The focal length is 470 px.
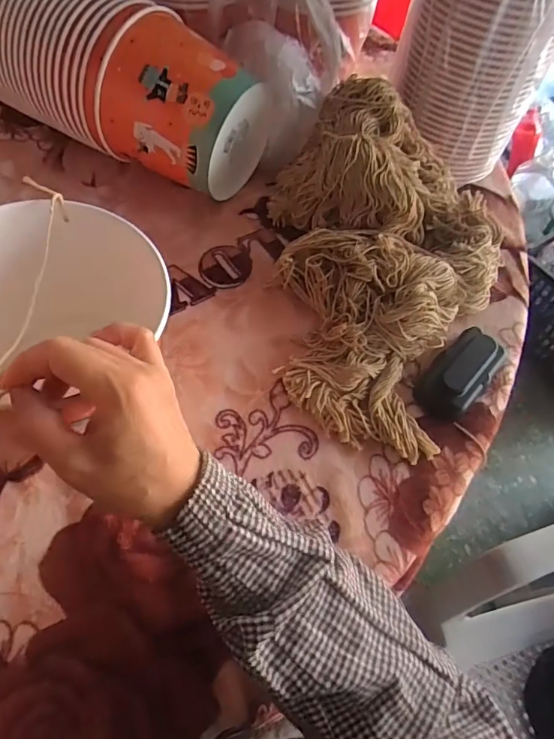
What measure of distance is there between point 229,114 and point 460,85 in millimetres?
263

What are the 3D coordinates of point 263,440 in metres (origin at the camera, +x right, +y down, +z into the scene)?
(-0.011, 0.062, 0.413)

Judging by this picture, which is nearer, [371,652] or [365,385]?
[371,652]

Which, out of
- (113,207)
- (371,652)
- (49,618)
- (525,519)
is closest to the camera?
(371,652)

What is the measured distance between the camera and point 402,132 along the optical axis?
20.18 inches

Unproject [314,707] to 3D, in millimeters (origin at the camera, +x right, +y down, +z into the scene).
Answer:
(23, 202, 282)

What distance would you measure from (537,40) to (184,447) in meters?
0.528

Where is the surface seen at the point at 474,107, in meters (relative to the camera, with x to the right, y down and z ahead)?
(0.224, -0.298, 0.537)

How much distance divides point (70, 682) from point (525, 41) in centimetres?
67.3

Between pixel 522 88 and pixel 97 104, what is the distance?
1.514 ft

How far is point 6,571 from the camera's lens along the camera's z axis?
0.342 m

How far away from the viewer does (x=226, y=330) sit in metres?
0.470

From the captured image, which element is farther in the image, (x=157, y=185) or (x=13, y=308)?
(x=157, y=185)

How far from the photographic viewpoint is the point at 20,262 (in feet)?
1.141

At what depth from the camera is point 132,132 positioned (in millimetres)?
499

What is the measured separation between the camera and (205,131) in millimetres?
471

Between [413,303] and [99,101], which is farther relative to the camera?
[99,101]

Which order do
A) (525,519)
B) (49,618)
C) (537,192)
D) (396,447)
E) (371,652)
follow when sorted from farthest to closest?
(537,192) → (525,519) → (396,447) → (49,618) → (371,652)

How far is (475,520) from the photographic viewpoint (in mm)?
1181

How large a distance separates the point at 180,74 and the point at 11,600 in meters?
0.479

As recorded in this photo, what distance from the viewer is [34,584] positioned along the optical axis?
0.339 meters

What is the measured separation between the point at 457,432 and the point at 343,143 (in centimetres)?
30.8

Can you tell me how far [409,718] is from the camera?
0.919ft
